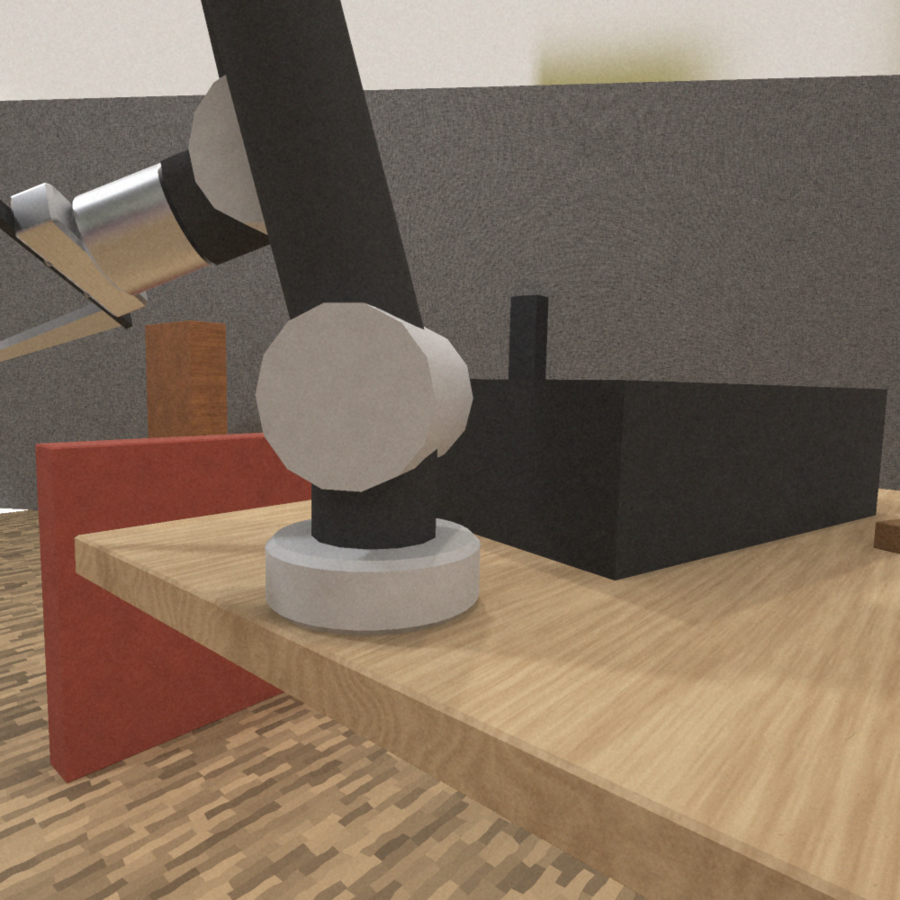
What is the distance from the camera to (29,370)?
390.0 centimetres

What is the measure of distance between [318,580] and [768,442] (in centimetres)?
35.4

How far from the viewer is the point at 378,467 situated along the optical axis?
0.919ft

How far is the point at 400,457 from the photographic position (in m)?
0.277

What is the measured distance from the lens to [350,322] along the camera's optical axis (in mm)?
276

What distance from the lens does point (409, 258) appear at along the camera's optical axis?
3579mm

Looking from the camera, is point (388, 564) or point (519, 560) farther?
point (519, 560)

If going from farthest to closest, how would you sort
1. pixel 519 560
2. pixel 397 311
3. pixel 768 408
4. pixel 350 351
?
pixel 768 408 > pixel 519 560 > pixel 397 311 > pixel 350 351

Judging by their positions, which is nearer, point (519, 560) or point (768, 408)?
point (519, 560)

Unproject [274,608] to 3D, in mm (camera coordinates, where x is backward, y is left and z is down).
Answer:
(-301, 85, 77)

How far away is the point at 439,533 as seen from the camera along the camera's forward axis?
33.7 centimetres

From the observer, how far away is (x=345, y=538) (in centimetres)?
30.2

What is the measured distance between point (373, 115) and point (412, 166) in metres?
0.365

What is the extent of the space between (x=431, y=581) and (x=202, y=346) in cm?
260.4

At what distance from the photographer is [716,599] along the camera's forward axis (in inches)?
13.53

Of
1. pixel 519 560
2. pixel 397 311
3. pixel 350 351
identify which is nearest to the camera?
pixel 350 351

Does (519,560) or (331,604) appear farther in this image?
(519,560)

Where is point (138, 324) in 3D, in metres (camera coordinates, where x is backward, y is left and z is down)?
(-3.794, 1.902, -0.766)

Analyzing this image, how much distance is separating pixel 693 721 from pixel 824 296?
149.99 inches

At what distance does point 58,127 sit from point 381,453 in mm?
4579

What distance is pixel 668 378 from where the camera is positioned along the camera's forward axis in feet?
11.457

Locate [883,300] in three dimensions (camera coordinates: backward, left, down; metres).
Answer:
(-3.333, -2.321, -0.803)

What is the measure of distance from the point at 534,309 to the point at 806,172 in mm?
1599
